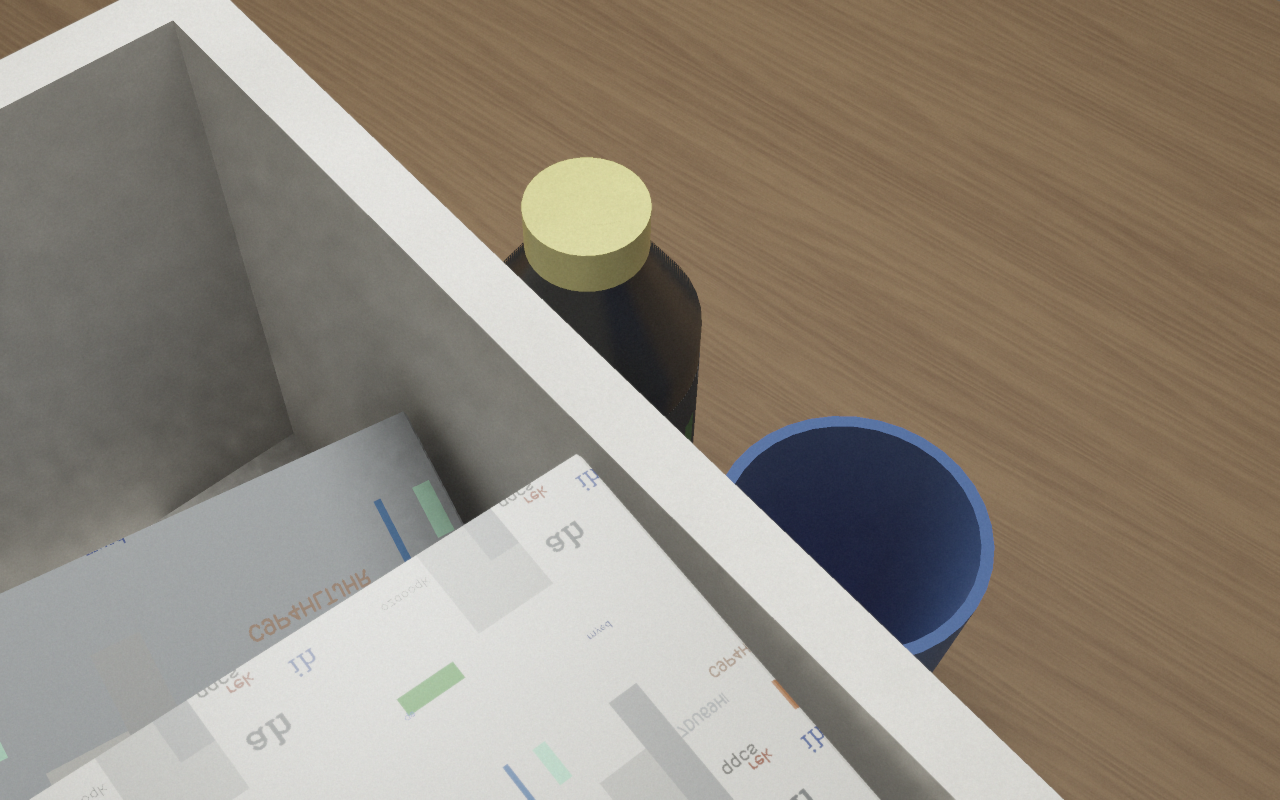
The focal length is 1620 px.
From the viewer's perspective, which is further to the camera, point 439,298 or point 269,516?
point 269,516

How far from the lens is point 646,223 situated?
37.1 cm

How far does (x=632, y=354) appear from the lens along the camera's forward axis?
1.276ft

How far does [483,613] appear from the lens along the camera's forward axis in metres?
0.273

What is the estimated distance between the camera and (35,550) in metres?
0.450

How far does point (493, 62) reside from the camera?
0.595m

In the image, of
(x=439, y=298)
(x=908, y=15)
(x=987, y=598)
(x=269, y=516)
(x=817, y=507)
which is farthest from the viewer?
(x=908, y=15)

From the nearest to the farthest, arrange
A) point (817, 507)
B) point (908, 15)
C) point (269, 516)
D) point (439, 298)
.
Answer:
point (439, 298) < point (269, 516) < point (817, 507) < point (908, 15)

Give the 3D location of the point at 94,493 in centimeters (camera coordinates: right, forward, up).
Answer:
(-15.2, 45.2, -2.6)

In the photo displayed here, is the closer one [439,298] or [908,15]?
[439,298]

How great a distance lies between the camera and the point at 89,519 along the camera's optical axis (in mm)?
458

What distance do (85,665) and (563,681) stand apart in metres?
0.111

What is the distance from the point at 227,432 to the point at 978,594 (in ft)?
0.745

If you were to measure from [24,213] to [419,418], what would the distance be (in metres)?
0.100

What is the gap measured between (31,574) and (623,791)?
0.847 feet

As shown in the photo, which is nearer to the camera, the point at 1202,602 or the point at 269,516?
the point at 269,516

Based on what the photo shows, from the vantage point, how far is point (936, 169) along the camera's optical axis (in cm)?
56.9

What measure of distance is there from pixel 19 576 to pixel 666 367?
197mm

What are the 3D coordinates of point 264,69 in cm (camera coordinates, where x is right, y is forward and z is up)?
(-8.2, 35.3, 7.2)

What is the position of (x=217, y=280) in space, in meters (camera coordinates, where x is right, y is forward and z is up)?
(-0.112, 0.428, 0.032)

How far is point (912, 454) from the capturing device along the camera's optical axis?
1.295 feet

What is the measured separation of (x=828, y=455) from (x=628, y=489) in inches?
4.50

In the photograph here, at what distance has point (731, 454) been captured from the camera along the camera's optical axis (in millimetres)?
500
